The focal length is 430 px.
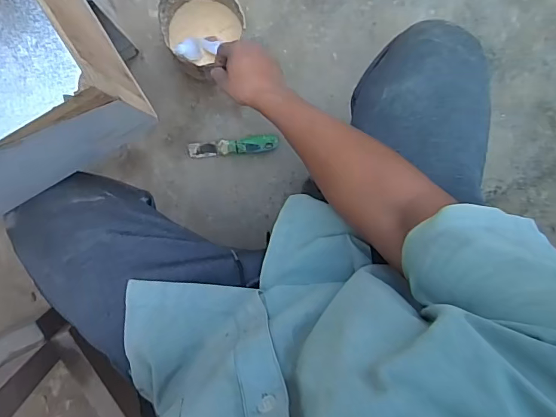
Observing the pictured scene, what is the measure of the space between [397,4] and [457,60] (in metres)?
0.386

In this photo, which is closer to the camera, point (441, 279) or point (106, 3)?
point (441, 279)

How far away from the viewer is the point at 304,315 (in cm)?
37.4

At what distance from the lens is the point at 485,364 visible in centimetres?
21.2

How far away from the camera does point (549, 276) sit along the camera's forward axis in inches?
10.59

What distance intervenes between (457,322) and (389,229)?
16.4 cm

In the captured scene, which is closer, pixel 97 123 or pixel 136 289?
pixel 136 289

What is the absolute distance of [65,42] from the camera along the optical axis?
0.276 metres

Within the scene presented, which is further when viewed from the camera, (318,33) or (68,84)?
(318,33)

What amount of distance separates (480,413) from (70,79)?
0.300 meters

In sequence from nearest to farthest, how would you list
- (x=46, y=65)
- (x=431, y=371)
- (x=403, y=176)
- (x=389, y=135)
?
(x=431, y=371)
(x=46, y=65)
(x=403, y=176)
(x=389, y=135)

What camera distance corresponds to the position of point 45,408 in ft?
2.835

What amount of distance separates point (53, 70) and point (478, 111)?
442 mm

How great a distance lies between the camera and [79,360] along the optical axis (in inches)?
27.71

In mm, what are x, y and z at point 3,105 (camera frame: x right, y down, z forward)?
(-177, -67, 276)

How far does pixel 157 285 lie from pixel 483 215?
360 millimetres

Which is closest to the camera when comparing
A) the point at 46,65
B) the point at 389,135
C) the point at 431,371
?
the point at 431,371

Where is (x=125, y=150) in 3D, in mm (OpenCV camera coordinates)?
(-281, -108, 787)

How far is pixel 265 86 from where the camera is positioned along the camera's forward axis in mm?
519

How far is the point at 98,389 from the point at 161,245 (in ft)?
1.144

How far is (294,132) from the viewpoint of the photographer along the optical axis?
48.2cm

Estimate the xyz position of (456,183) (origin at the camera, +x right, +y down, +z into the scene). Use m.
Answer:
(0.198, -0.028, 0.473)

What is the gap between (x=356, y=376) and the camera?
0.229 meters
